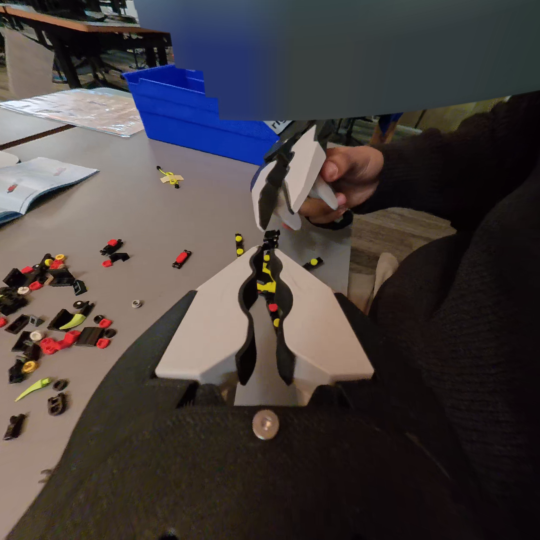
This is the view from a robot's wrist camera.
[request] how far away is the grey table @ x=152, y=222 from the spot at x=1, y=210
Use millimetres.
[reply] 158mm or so.
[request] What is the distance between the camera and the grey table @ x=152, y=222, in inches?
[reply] Depth: 12.0in.
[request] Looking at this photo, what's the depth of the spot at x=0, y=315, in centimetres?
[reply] It's roughly 19.7cm from the lens.
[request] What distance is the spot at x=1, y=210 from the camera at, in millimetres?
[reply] 263mm, roughly.
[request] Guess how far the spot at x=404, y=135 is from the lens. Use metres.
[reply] Roughly 3.333m.
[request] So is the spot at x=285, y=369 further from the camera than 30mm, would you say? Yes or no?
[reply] yes
